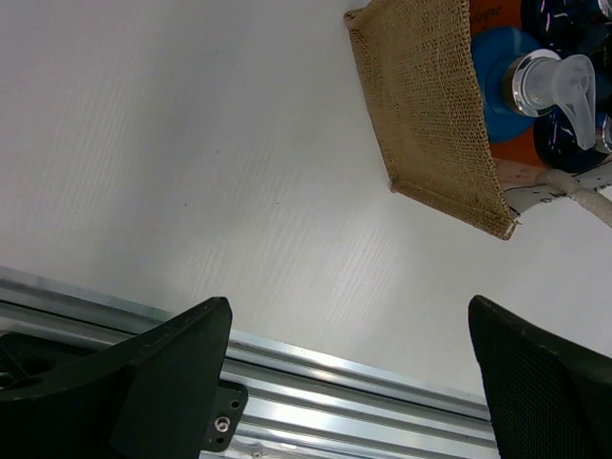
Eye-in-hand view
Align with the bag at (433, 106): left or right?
It's right for the bag at (433, 106).
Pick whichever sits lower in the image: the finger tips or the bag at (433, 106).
The finger tips are lower in the image.
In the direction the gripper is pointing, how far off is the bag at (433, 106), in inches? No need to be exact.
Looks like 5 inches.
